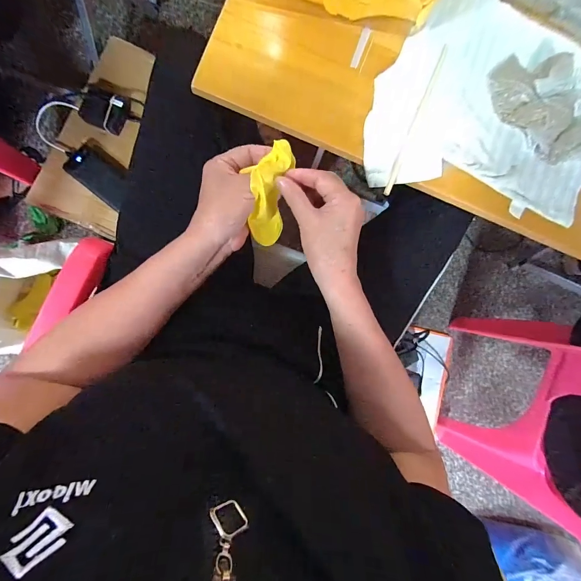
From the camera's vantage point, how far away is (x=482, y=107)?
0.425 meters

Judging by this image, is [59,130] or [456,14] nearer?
[456,14]

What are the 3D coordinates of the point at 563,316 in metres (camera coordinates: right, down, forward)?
(0.816, 0.078, 0.912)

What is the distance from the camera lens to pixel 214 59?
38.8 cm

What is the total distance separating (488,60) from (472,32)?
0.141 feet

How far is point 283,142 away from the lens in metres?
0.307

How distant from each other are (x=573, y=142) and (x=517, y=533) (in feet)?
3.401

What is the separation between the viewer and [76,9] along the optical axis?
2.018 feet

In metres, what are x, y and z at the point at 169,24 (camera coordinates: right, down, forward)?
(-0.356, -0.781, 0.895)

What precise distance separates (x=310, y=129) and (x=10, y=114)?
25.57 inches

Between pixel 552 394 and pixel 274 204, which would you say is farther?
pixel 552 394

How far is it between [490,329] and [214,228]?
0.891m

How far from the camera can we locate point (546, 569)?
82.3 centimetres

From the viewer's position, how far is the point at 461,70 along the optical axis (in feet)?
1.392

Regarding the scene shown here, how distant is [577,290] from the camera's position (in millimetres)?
868

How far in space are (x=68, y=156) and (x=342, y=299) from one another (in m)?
0.700

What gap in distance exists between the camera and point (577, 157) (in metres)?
0.413

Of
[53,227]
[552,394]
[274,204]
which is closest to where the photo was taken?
[274,204]

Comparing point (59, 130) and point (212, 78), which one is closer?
point (212, 78)

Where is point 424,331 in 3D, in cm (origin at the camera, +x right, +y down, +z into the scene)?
(31.4, 9.5, 71.4)

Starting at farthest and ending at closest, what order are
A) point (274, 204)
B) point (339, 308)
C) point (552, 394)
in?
1. point (552, 394)
2. point (274, 204)
3. point (339, 308)

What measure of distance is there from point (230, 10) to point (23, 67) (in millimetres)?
512

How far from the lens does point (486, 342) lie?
3.053 feet
